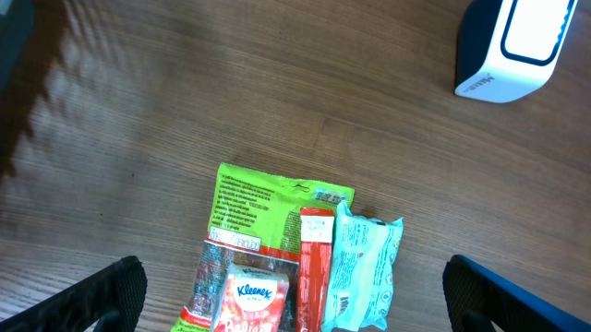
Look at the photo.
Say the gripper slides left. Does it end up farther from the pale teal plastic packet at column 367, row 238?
yes
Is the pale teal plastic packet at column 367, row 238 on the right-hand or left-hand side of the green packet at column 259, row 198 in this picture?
right
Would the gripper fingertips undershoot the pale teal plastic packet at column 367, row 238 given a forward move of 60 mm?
yes
